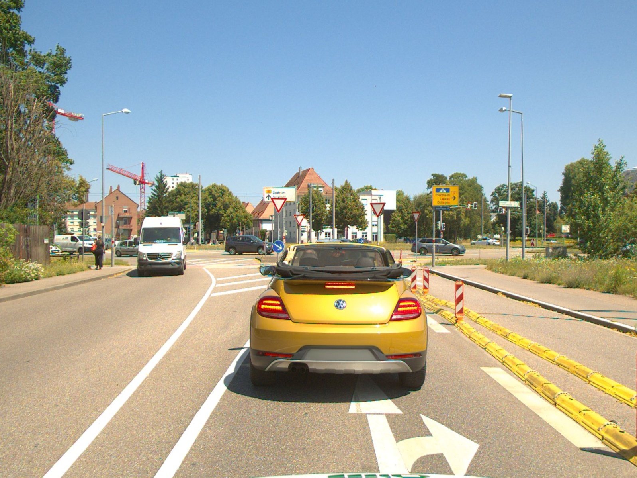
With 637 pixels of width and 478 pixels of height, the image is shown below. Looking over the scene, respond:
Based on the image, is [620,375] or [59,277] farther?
[59,277]

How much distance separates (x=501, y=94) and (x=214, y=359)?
26.3 metres

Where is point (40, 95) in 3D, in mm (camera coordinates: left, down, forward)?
(13473, -6648, 31690)

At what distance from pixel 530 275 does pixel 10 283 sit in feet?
59.6

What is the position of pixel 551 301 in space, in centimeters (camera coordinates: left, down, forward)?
(-557, 142, 1519)

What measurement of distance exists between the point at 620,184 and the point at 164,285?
25734 mm

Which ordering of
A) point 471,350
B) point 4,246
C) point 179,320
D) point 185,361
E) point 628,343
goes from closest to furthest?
point 185,361, point 471,350, point 628,343, point 179,320, point 4,246

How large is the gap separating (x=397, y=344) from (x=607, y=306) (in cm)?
974

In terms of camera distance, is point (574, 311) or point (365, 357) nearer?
point (365, 357)

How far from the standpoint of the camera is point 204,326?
11.3 m

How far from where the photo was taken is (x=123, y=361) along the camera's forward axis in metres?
8.25

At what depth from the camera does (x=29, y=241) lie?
26.5m

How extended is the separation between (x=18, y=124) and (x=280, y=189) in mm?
13487

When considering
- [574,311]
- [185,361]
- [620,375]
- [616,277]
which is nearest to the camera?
[620,375]

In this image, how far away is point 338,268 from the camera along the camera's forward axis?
287 inches

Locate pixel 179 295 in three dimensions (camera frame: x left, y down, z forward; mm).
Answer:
(3833, 1501, 17983)

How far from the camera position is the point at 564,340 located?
9.78m

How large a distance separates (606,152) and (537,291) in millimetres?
18850

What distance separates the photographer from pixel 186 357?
27.7ft

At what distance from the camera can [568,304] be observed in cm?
1430

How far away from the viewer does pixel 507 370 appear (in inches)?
295

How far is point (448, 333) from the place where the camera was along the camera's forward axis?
10679 millimetres

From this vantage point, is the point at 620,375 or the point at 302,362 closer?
the point at 302,362
